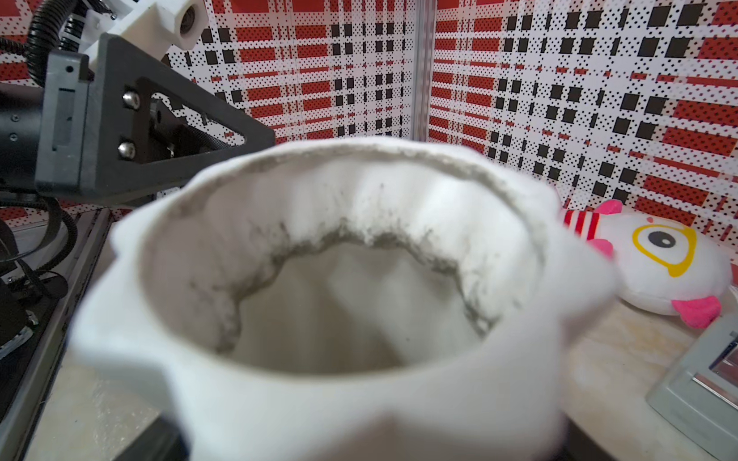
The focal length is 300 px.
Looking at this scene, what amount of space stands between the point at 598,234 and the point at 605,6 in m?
0.331

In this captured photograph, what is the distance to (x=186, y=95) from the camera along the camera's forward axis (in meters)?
0.136

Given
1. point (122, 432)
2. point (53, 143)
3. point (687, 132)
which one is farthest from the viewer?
point (687, 132)

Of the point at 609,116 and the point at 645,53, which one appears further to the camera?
the point at 609,116

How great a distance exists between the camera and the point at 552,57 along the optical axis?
522 mm

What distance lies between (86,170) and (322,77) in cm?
61.6

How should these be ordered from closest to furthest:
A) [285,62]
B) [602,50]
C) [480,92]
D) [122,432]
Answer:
1. [122,432]
2. [602,50]
3. [285,62]
4. [480,92]

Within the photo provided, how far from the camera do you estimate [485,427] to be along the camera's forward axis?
0.044 m

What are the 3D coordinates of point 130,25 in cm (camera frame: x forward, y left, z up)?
(15.9, 13.6, 10.9)

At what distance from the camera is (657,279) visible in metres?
0.302

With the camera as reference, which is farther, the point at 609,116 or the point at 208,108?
the point at 609,116

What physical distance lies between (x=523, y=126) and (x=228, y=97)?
59.1 cm

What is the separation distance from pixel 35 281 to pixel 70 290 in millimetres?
39

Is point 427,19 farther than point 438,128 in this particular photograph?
No

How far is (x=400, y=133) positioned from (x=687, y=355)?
0.671 metres

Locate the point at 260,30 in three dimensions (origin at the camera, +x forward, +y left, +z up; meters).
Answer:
(0.557, 0.211, 0.364)

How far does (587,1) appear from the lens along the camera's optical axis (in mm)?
454

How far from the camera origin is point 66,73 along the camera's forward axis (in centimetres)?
11.8

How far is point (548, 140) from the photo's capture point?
0.574 m

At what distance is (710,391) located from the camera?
237 mm

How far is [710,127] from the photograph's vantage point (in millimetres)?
396

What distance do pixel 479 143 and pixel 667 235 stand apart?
0.435 meters

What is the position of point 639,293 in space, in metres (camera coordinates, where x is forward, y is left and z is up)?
(0.314, -0.267, -0.058)
